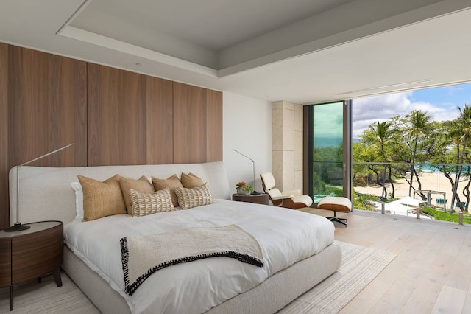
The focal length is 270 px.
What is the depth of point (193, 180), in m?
3.959
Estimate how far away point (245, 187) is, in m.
4.828
